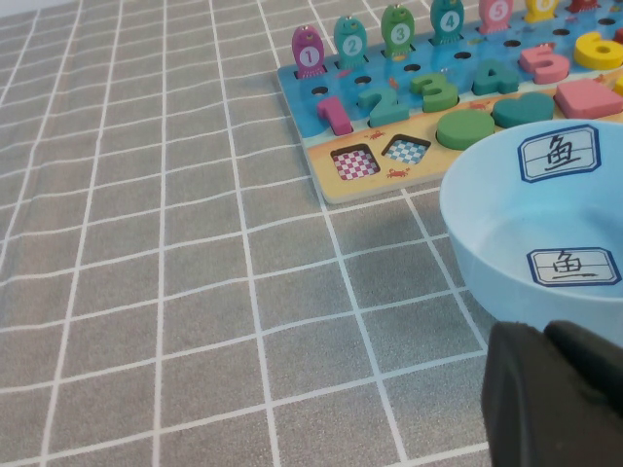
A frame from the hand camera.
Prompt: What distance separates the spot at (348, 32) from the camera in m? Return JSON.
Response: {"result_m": 0.454}

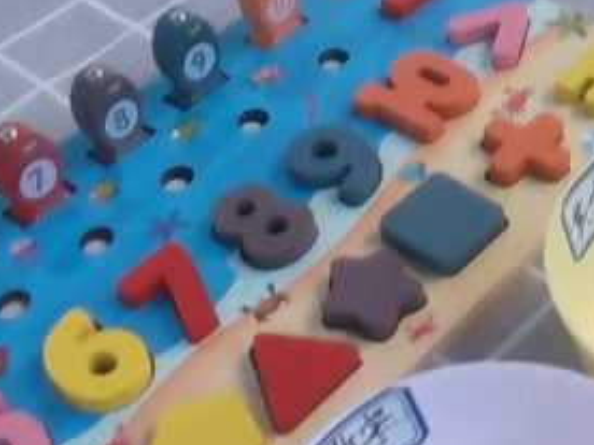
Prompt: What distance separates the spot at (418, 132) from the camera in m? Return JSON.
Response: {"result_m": 0.486}

